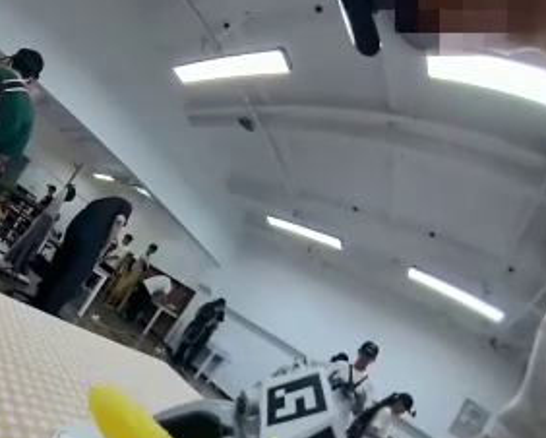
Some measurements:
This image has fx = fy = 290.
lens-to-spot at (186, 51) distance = 3.52 m
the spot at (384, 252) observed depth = 4.82 m
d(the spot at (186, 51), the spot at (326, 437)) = 4.15 m
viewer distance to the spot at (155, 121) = 4.07 m
